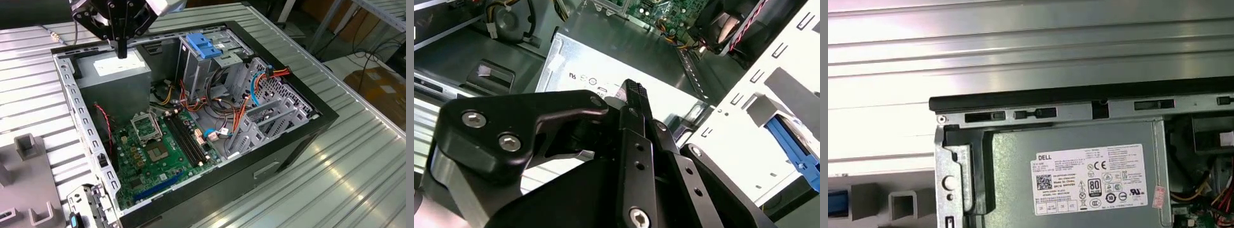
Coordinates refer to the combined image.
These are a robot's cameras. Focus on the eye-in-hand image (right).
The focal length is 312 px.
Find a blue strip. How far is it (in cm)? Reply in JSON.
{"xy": [833, 202], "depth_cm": 31.0}
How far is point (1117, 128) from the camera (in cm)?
21.4
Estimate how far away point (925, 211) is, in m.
0.340
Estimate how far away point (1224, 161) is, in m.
0.344
